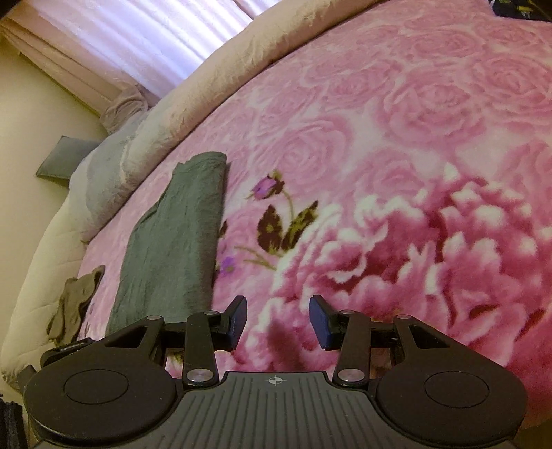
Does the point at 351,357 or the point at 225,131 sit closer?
the point at 351,357

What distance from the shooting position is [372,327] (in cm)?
8.7

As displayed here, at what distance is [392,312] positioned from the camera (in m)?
0.127

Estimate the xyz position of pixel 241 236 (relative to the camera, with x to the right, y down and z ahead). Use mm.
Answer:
(-34, -3, 254)

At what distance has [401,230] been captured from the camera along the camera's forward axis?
14.8cm

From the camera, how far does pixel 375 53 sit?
0.280 meters

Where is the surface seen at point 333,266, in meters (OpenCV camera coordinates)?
(0.038, 0.018, 0.170)

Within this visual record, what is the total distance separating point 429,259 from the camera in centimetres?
12.7

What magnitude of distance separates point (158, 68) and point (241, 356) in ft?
6.323

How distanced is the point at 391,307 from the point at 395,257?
0.103 ft

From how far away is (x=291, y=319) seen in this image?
169mm

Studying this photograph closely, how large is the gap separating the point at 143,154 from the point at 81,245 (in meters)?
0.710

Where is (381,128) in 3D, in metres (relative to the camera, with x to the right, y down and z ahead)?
(0.093, -0.099, 0.201)

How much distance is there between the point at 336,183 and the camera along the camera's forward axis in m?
0.206

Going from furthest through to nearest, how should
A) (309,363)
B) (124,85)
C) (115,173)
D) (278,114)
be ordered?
(124,85), (115,173), (278,114), (309,363)

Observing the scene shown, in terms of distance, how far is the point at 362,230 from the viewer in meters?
0.168

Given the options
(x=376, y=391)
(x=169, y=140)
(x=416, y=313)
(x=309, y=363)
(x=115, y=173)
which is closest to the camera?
(x=376, y=391)

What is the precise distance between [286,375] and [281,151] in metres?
0.268

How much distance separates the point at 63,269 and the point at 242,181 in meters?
1.151

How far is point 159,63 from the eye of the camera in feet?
4.413

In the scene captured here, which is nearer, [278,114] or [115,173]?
[278,114]

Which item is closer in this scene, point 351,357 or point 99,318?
point 351,357

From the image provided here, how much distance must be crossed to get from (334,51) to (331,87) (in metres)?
0.159
